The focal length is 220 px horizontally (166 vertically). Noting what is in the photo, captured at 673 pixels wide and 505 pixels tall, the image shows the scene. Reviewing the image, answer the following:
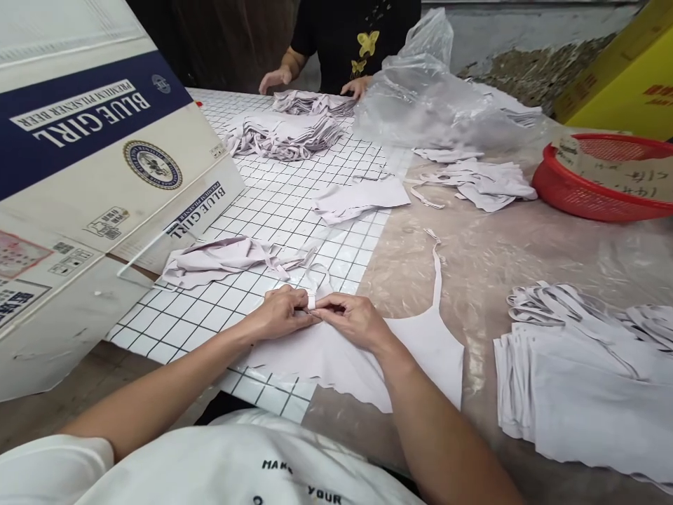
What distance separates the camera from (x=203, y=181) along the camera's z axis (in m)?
0.42

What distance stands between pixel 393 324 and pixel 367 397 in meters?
0.13

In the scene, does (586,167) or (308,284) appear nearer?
(308,284)

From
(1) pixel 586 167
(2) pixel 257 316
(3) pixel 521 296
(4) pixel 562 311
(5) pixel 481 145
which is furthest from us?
(5) pixel 481 145

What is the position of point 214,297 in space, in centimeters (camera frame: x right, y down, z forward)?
(-22.1, 10.6, 38.0)

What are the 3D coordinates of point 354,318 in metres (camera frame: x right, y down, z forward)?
(0.022, 0.119, 0.307)

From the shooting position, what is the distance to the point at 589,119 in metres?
1.12

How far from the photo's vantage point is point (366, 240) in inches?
18.54

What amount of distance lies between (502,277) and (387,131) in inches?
22.62

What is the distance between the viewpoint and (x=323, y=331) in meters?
0.35

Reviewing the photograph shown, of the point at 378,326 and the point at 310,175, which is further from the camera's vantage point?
the point at 310,175

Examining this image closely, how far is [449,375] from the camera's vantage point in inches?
12.51

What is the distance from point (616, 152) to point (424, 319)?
698 millimetres

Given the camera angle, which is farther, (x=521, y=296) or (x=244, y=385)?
(x=521, y=296)

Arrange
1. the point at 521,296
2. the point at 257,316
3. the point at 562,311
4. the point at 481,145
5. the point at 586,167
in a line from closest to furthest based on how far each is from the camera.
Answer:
the point at 257,316
the point at 562,311
the point at 521,296
the point at 586,167
the point at 481,145

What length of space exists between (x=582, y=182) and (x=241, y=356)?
0.72 m

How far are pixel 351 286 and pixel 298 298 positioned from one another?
4.33 inches

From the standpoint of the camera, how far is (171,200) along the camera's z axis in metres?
0.36

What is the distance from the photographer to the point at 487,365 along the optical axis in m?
0.34

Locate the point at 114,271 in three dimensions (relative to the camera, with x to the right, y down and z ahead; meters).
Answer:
(-0.336, 0.039, 0.306)

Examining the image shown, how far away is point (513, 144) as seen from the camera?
663 millimetres

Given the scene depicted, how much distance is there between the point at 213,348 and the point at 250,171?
587 mm

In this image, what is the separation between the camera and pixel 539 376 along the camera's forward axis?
0.28 metres
